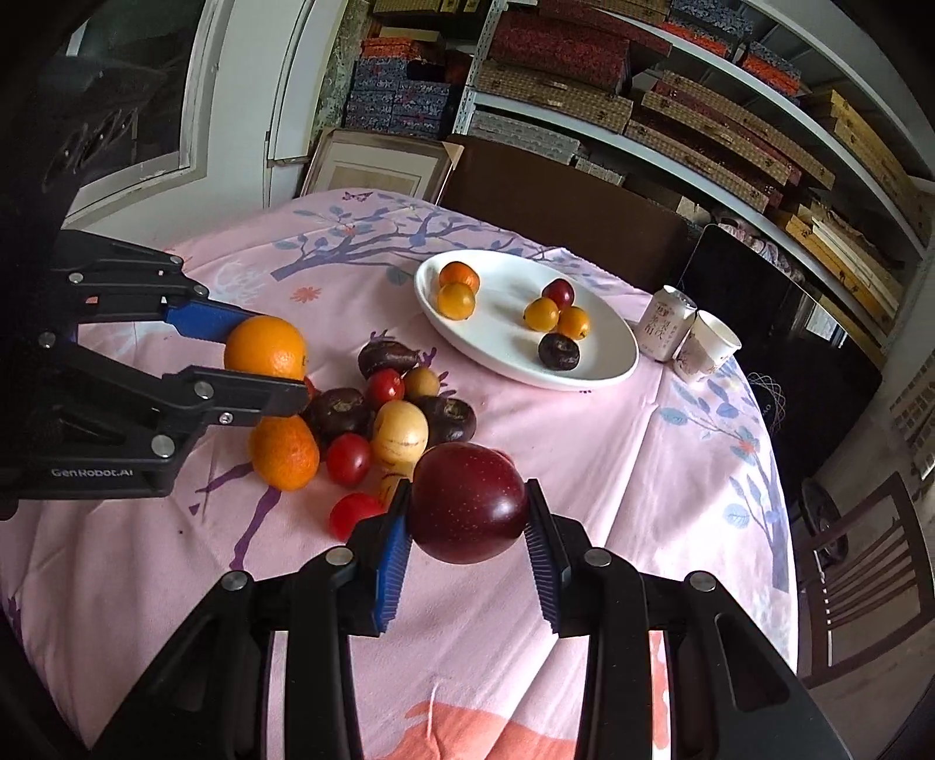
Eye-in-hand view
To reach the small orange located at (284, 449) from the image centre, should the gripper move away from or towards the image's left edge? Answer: Towards
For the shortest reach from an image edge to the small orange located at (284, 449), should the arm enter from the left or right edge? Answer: Left
